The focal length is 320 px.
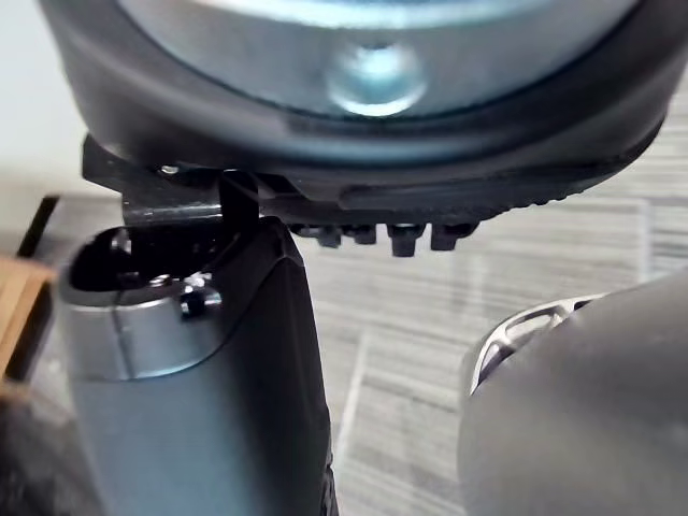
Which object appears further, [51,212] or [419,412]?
[51,212]

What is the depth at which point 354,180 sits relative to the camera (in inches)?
2.29

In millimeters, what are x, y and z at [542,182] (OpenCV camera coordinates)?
(38, -16, 65)

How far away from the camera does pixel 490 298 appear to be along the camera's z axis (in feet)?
1.99

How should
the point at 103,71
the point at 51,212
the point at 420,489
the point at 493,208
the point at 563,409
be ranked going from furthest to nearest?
the point at 51,212, the point at 420,489, the point at 563,409, the point at 493,208, the point at 103,71

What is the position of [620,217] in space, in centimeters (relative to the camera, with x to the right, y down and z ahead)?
(47.6, -7.8, 57.1)

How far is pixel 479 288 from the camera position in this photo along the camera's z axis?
0.62 meters

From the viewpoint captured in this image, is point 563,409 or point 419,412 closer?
point 563,409

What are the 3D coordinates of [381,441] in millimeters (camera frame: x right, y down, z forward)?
(57, 335, 608)

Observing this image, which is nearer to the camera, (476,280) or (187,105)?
(187,105)

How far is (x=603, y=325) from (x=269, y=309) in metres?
0.18

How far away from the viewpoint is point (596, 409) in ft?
0.46

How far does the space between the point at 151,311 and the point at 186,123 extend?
29 millimetres

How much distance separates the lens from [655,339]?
0.14m

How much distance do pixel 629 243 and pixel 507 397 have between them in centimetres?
55.4

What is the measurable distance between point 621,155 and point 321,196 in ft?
0.20

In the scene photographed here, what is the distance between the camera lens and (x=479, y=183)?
0.211 ft

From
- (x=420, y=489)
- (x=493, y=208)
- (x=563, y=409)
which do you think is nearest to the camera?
(x=493, y=208)

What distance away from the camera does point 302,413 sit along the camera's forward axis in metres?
0.07

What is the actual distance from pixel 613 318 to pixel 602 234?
51.8cm

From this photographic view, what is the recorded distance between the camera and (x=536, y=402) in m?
0.17

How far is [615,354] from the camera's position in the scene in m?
0.15
